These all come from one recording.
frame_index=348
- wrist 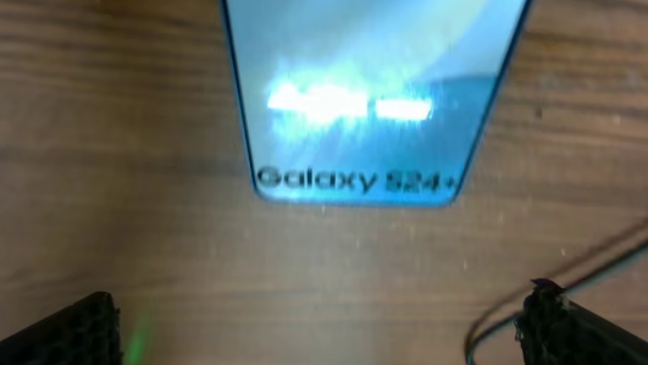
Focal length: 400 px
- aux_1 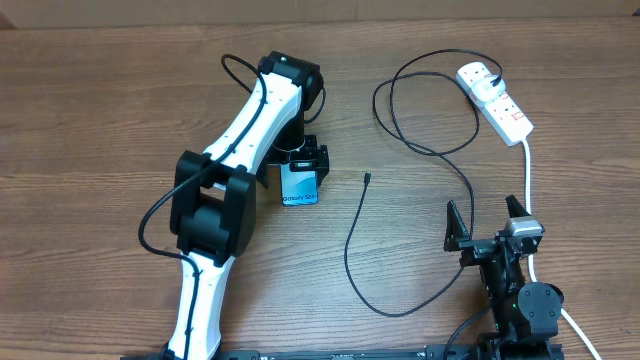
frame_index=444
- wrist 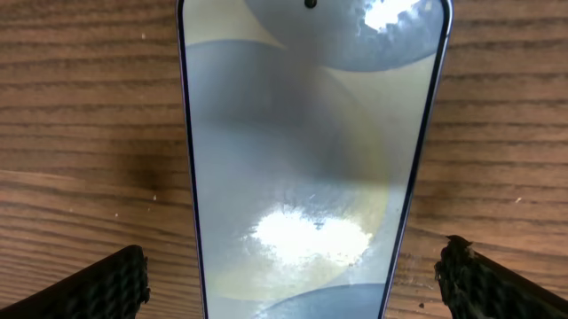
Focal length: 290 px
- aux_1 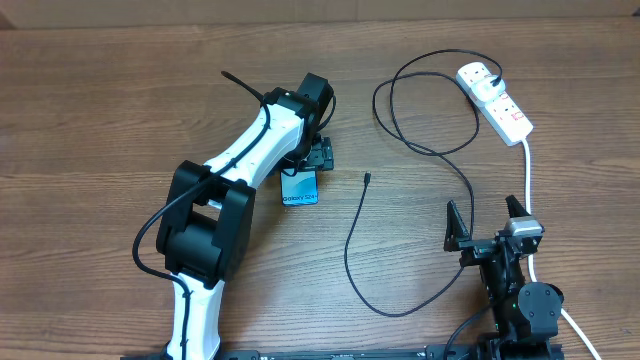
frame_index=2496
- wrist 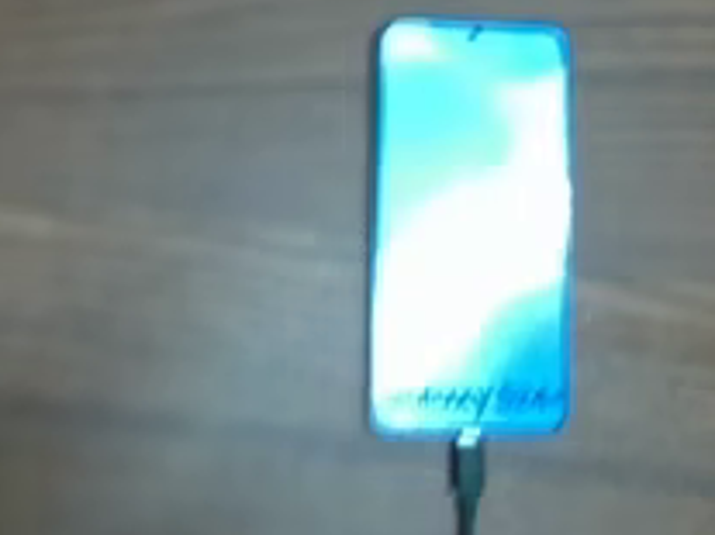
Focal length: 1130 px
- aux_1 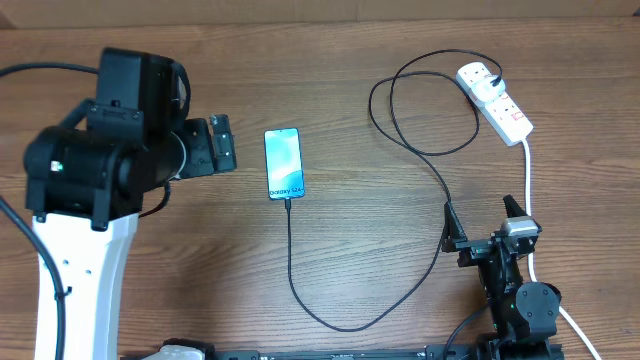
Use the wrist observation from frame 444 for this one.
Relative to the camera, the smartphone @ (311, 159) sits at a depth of ninety-six millimetres.
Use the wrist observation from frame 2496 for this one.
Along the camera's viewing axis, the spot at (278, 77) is four hundred thirty-eight millimetres out.
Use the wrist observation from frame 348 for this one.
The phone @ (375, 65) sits one hundred nine millimetres from the camera.
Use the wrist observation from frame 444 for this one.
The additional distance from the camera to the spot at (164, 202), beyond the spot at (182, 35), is twenty-nine millimetres.
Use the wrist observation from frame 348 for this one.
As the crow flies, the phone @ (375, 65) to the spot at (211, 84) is fifty-two millimetres.
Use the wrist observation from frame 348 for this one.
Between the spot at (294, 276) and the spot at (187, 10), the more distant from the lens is the spot at (294, 276).
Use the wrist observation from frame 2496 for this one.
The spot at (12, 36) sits four hundred twenty-two millimetres from the camera.
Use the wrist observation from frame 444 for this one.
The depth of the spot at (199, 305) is one hundred thirty-three millimetres.
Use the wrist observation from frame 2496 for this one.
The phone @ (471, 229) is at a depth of four hundred thirty-five millimetres.
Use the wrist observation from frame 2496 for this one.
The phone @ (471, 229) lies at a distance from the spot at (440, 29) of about seventy-eight millimetres.
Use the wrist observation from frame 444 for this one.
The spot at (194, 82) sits eighty-nine millimetres from the camera.
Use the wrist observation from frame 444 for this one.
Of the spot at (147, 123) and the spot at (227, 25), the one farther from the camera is the spot at (147, 123).
